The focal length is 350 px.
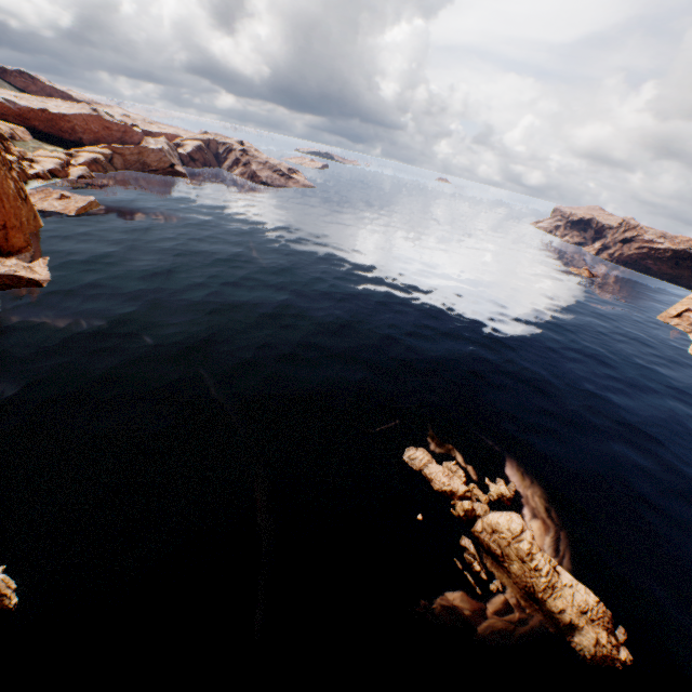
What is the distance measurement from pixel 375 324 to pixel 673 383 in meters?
48.1

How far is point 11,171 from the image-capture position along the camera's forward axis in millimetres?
47938

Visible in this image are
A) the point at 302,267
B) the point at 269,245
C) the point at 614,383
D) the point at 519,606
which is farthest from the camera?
the point at 269,245

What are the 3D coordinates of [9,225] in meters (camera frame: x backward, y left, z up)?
(-45.00, 43.80, 15.68)

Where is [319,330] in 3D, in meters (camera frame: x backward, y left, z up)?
(-46.16, 3.53, 2.09)

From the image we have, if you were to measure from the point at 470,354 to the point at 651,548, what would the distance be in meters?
27.0

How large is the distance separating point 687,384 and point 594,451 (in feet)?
112

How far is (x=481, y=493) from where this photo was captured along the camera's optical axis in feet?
93.8

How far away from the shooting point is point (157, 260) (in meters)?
54.3

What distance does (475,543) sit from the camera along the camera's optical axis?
2498 cm

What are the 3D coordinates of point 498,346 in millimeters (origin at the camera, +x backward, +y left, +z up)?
(-53000, -23436, -83)

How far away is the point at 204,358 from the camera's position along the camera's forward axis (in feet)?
119

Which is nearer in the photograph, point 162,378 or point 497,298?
point 162,378

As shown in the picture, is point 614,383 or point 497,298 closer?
point 614,383

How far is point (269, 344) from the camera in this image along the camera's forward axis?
41.0m

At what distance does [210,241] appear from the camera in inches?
2601

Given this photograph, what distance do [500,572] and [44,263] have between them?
201 ft

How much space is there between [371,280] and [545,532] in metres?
48.6

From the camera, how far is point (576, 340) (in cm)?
6156

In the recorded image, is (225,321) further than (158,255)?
No

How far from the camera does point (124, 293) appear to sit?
44031 mm

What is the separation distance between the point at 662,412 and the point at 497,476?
107 ft

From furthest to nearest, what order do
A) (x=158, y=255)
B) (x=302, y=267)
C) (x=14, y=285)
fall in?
(x=302, y=267) → (x=158, y=255) → (x=14, y=285)
